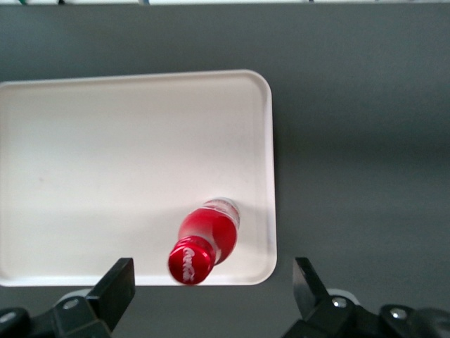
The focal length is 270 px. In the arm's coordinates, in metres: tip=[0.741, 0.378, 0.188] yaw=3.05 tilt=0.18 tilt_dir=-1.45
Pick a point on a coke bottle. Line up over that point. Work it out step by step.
Coke bottle: pixel (206, 241)
Going straight down, the gripper lands at: (219, 241)
Error right in the picture ≈ -0.008 m
Error up in the picture ≈ 0.003 m
Picture right, in the arm's axes = (cos(yaw), sin(yaw)) = (cos(3.05), sin(3.05)) = (-0.996, 0.091)
Picture up, in the arm's axes = (-sin(yaw), cos(yaw)) = (-0.091, -0.996)
Move = error right * picture right + error up * picture up = -0.008 * (-0.996, 0.091) + 0.003 * (-0.091, -0.996) = (0.008, -0.004) m
Target = tip + move = (0.741, 0.378) + (0.008, -0.004) = (0.749, 0.374) m
Distance to move = sqrt(0.008^2 + (-0.004)^2) = 0.009 m
Lined up already (within 0.02 m)? 0.009 < 0.02, so yes
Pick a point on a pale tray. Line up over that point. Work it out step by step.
Pale tray: pixel (105, 154)
Going straight down, the gripper lands at: (219, 241)
Error right in the picture ≈ -0.160 m
Error up in the picture ≈ 0.086 m
Picture right, in the arm's axes = (cos(yaw), sin(yaw)) = (cos(3.05), sin(3.05)) = (-0.996, 0.091)
Picture up, in the arm's axes = (-sin(yaw), cos(yaw)) = (-0.091, -0.996)
Move = error right * picture right + error up * picture up = -0.160 * (-0.996, 0.091) + 0.086 * (-0.091, -0.996) = (0.152, -0.100) m
Target = tip + move = (0.741, 0.378) + (0.152, -0.100) = (0.893, 0.278) m
Distance to move = sqrt(0.152^2 + (-0.100)^2) = 0.182 m
Lined up already (within 0.02 m)? 0.182 >= 0.02, so no
